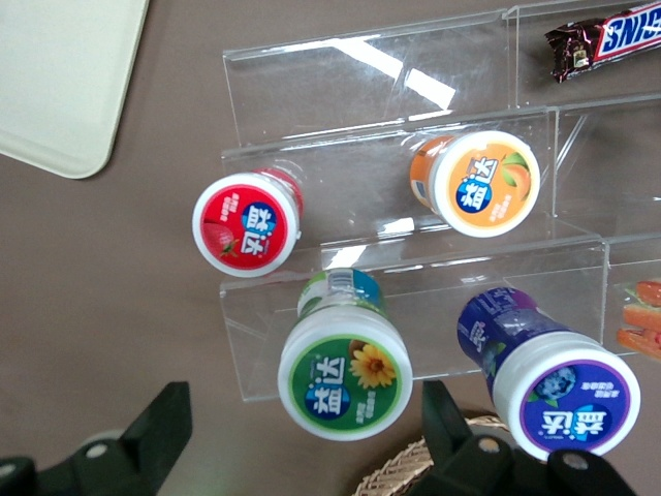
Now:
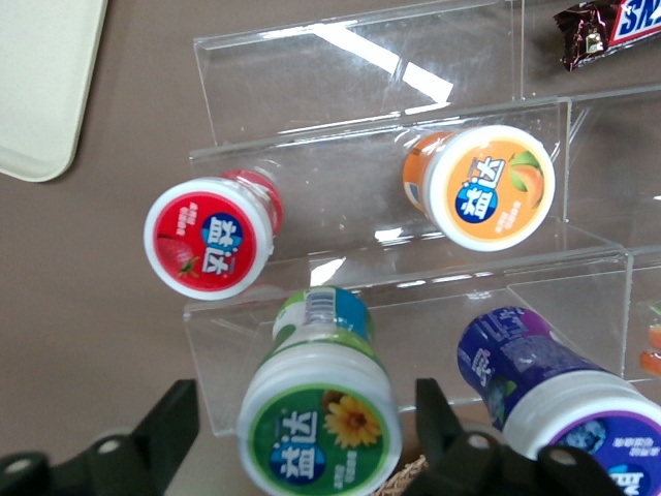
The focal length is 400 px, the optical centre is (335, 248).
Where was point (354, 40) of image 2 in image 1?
[369, 52]
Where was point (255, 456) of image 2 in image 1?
[293, 395]
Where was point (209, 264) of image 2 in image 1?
[246, 245]
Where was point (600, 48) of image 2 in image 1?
[586, 63]
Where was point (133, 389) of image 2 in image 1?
[157, 371]
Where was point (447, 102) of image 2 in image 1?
[449, 110]
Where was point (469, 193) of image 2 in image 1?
[467, 188]
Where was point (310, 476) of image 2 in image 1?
[337, 412]
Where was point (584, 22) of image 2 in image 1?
[571, 39]
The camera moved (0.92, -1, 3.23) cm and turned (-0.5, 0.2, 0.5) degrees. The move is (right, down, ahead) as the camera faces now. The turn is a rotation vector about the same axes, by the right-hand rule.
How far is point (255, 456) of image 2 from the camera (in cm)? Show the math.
Same point in image 1: (293, 395)
Lens distortion: small
Without the rotation = (293, 395) rotated by (0.5, -0.2, -0.5) degrees = (293, 391)
Disparity in y = 391 - 456 = -65 px
Pixels from centre = 391 - 248 = 143 px
Depth = (focal length × move down - pixels from centre × move ahead) / disparity = (400 × (-1) - 143 × 3.23) / (-65) = (-400 - 461.89) / (-65) = -861.89 / (-65) = 13.3 cm
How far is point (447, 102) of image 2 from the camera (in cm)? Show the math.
Same point in image 1: (449, 110)
Lens distortion: small
Without the rotation = (449, 110) rotated by (0.5, -0.2, -0.5) degrees = (447, 105)
Disparity in y = 105 - 102 = 3 px, too small to triangulate
Depth by eye ≈ 31.6 cm
